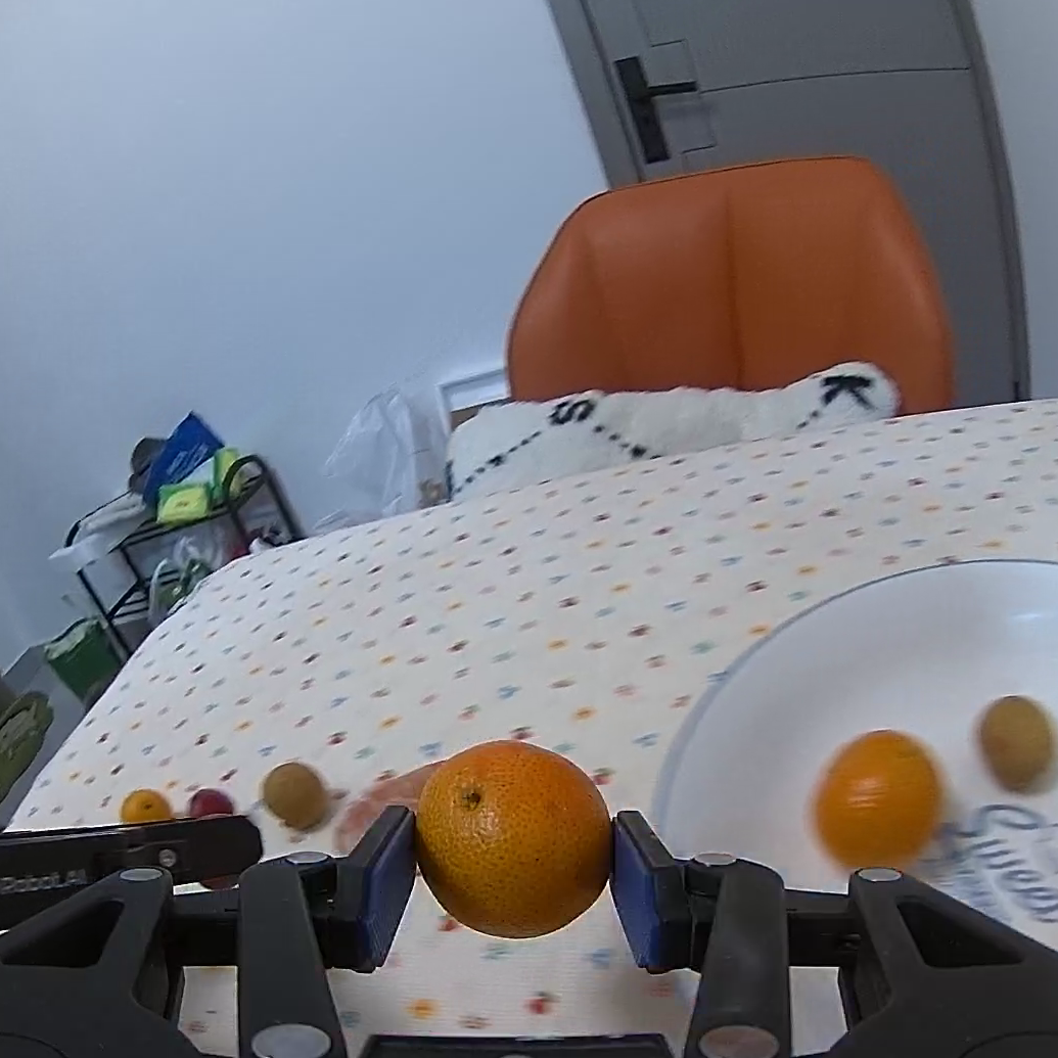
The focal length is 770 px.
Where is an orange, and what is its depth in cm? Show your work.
Position in the image: (514, 845)
Edges: (417, 838), (610, 838)
Size in the image = 610 − 417 = 193 px
Actual size ≈ 3.3 cm
Distance = focal length × actual size ÷ size in the image = 770 × 3.3 ÷ 193 = 13.2 cm
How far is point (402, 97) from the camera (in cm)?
130.2
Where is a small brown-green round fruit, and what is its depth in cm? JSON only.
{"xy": [1014, 731], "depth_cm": 18.6}
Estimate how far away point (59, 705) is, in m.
2.17
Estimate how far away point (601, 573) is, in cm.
37.9
